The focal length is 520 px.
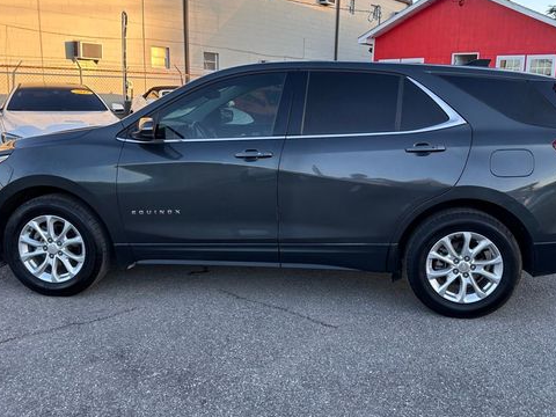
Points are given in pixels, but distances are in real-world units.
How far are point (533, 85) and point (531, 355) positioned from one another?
185 cm

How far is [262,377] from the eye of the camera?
294 cm

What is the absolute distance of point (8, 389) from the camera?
2.83 meters

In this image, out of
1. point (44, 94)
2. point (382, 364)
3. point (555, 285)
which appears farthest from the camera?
point (44, 94)

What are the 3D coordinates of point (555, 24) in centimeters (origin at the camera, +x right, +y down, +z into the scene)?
(871, -576, 1569)

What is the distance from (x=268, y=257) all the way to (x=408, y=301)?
1.14m

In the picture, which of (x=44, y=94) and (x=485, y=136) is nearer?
(x=485, y=136)

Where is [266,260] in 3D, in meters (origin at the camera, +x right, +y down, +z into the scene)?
(-0.08, 0.37, 3.82)

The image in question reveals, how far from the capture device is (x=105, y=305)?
390 cm

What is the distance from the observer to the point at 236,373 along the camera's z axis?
2.98 meters

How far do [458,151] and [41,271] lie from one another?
317cm

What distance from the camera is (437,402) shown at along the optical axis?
2.69m

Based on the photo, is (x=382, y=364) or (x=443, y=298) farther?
(x=443, y=298)

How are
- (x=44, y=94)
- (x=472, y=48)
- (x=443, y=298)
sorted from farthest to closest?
(x=472, y=48) > (x=44, y=94) > (x=443, y=298)

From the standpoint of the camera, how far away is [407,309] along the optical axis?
382 cm

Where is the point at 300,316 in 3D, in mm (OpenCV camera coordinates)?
(162, 764, 3702)

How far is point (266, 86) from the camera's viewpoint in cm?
382

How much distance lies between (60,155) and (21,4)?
45.0ft

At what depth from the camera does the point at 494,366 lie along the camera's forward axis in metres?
3.03

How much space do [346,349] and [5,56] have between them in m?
15.3

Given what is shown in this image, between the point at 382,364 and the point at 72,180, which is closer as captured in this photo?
the point at 382,364

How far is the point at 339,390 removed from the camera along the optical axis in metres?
2.80

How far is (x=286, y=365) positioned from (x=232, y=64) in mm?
19671
